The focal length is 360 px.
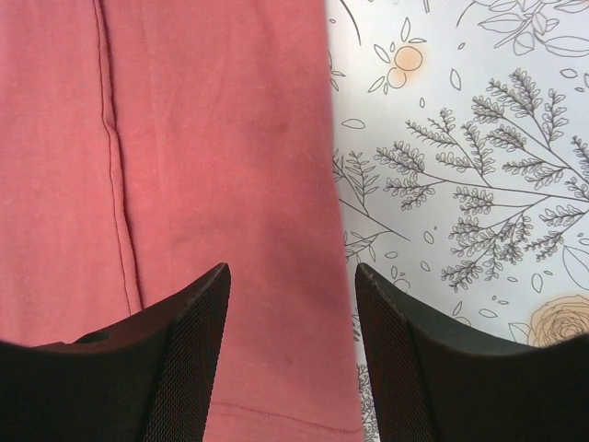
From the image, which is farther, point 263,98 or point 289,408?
point 289,408

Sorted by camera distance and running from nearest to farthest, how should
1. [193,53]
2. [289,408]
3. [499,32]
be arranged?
[499,32]
[193,53]
[289,408]

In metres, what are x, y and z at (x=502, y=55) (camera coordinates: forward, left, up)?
(0.163, -0.094, 0.077)

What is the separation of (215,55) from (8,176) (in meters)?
0.156

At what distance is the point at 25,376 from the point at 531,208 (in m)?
0.196

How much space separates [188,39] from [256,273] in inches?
5.13

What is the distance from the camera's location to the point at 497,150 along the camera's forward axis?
170 millimetres

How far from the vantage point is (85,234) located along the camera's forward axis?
22.3cm

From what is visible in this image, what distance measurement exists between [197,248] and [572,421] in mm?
195

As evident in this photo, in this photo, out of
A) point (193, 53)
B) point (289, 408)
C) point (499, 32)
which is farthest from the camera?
point (289, 408)

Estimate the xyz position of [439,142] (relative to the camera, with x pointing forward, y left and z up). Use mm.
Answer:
(175, -70, 40)

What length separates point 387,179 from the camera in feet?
0.600

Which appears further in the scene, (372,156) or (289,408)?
(289,408)

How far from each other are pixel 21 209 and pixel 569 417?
278mm

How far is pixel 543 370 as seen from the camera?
0.135 ft

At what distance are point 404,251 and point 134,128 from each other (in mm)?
164

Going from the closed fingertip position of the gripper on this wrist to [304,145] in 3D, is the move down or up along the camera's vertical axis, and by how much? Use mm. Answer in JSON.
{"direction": "up", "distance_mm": 60}

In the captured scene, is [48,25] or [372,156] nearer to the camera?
[372,156]

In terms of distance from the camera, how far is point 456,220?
18.0 cm

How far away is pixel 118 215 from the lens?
8.53 inches

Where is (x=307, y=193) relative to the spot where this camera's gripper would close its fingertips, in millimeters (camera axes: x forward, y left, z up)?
(41, -8, 35)

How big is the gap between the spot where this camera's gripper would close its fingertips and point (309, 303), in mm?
60

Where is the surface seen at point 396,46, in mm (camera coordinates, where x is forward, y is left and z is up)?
(171, -48, 85)

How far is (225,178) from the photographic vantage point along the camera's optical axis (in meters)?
0.200

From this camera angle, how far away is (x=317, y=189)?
18.9cm

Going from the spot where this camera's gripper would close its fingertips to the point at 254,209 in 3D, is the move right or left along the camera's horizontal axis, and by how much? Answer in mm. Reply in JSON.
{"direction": "left", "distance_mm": 21}

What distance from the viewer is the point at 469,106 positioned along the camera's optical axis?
16.9 cm
